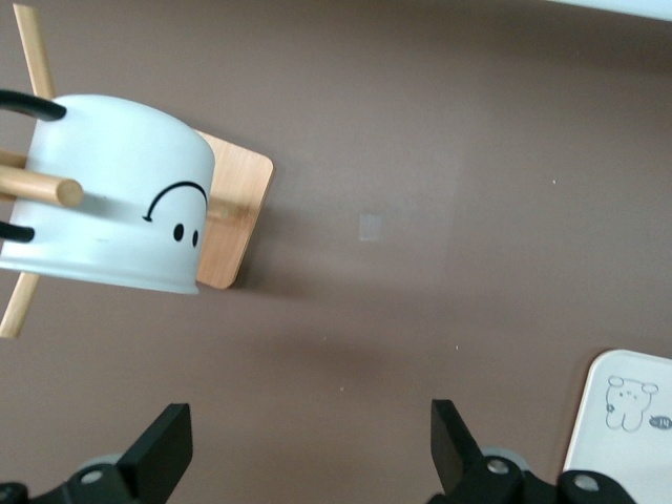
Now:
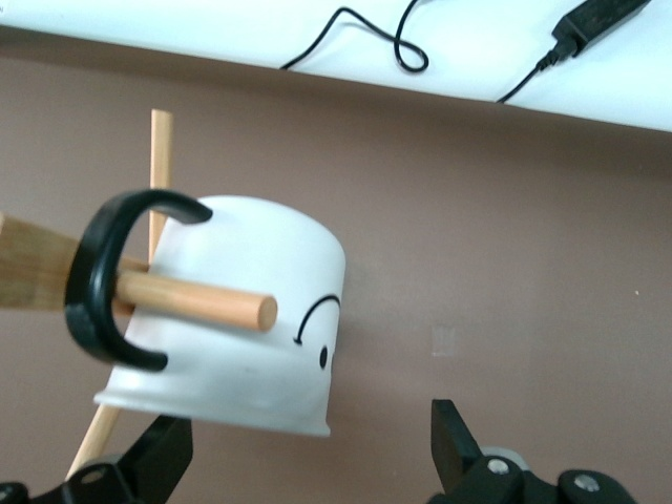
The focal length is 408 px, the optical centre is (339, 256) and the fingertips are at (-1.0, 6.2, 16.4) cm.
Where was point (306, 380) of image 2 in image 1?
[161, 249]
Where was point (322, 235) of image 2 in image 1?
[174, 130]
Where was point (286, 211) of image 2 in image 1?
[135, 109]
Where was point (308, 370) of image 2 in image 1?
[161, 241]
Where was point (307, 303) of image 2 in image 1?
[156, 188]
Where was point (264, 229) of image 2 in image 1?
[112, 125]
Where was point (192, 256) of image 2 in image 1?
[52, 149]
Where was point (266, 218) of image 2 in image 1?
[114, 115]
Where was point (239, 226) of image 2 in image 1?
[90, 122]
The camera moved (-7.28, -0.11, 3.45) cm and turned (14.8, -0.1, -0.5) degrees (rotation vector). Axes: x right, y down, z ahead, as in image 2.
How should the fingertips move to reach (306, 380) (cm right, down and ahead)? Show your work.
Same point in image 1: (161, 249)
Lens distortion: small
Corrected for the turn = (161, 249) rotated by (-14.8, 0.1, 0.5) degrees = (156, 355)
Disparity in x = 156 - 306 = -150 px
Pixels from centre = 156 - 339 = -183 px
Depth = (focal length × move right - pixels from centre × move ahead) / disparity = (408 × (-7.28) - (-183) × 3.45) / (-150) = (-2970.24 - (-631.35)) / (-150) = -2338.89 / (-150) = 15.6 cm
Right of the camera = (x - centre x) × depth / focal length = (306 - 339) × 15.6 / 408 = -1.3 cm
Down from the camera = (y - centre y) × depth / focal length = (380 - 256) × 15.6 / 408 = 4.7 cm
Offset = (right, down, depth) - fingertips = (-1.3, 4.7, 15.6) - (-1.0, 6.2, 16.4) = (-0.3, -1.5, -0.8) cm
Between the fingers? maybe
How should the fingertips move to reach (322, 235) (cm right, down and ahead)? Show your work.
Same point in image 1: (174, 130)
Lens distortion: small
Corrected for the turn = (174, 130) rotated by (-14.8, 0.1, 0.5) degrees = (183, 238)
Disparity in x = 183 - 322 = -139 px
Pixels from centre = 183 - 339 = -156 px
Depth = (focal length × move right - pixels from centre × move ahead) / disparity = (408 × (-7.28) - (-156) × 3.45) / (-139) = (-2970.24 - (-538.2)) / (-139) = -2432.04 / (-139) = 17.5 cm
Right of the camera = (x - centre x) × depth / focal length = (322 - 339) × 17.5 / 408 = -0.7 cm
Down from the camera = (y - centre y) × depth / focal length = (235 - 256) × 17.5 / 408 = -0.9 cm
Offset = (right, down, depth) - fingertips = (-0.7, -0.9, 17.5) - (-1.0, 6.2, 16.4) = (0.3, -7.1, 1.1) cm
Between the fingers? no
